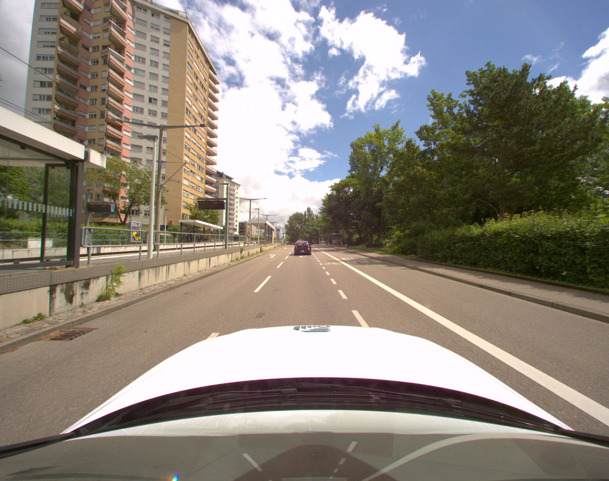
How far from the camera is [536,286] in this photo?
21.3 feet

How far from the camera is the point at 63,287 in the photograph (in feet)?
14.9

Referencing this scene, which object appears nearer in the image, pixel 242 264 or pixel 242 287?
pixel 242 287

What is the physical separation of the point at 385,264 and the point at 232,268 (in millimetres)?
8970

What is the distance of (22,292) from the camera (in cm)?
389

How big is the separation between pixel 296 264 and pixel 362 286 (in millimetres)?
7485

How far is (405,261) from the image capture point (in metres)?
14.2

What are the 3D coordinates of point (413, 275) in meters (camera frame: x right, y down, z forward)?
(4.32, 1.48, 9.43)

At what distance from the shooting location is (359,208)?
33.7m

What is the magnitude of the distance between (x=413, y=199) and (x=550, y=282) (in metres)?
8.94

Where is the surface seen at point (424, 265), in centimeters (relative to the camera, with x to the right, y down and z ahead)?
(601, 135, 1181)

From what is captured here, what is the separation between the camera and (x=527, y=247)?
773 cm

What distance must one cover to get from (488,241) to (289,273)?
8511mm

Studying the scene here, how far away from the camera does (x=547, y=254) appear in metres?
7.21

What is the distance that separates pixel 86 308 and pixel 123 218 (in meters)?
54.0

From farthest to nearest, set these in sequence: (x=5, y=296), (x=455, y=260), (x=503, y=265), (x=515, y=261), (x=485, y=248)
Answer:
(x=455, y=260) > (x=485, y=248) > (x=503, y=265) > (x=515, y=261) > (x=5, y=296)

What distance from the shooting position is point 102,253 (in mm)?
15425

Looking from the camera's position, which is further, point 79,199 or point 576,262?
point 576,262

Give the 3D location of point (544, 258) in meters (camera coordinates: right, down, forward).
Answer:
(7.48, 0.59, 7.21)

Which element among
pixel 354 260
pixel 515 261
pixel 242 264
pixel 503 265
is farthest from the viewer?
pixel 354 260

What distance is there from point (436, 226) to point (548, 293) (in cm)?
997

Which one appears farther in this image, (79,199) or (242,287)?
(242,287)

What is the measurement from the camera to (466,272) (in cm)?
917
